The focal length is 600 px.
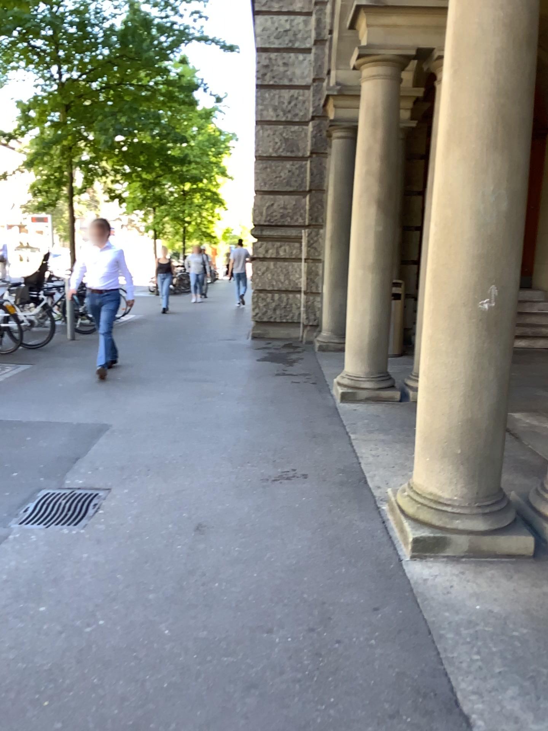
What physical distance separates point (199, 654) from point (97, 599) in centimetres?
58

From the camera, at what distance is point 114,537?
304 cm

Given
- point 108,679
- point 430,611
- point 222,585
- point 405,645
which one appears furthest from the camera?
point 222,585

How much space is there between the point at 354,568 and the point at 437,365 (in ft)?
3.28

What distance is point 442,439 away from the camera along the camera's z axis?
283 cm

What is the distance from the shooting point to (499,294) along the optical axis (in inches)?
105

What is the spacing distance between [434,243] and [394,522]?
137 cm

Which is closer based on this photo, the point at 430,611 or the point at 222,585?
the point at 430,611

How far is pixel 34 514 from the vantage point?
328 cm

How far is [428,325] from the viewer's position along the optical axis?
277 centimetres

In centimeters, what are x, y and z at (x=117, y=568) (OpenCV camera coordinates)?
(-72, 93, 273)

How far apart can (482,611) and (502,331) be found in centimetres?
119

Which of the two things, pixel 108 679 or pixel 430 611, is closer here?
pixel 108 679

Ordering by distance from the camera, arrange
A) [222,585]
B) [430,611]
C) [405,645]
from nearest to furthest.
1. [405,645]
2. [430,611]
3. [222,585]

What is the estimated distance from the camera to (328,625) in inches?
90.2

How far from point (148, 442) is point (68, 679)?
8.52 ft

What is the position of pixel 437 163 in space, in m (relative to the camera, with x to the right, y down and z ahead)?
(0.73, -0.90, 2.69)

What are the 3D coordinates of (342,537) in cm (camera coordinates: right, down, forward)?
(34, 87, 300)

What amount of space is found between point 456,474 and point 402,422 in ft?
6.85

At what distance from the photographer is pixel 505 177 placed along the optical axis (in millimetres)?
2582

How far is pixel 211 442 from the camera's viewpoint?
14.9 ft

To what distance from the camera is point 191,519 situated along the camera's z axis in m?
3.24
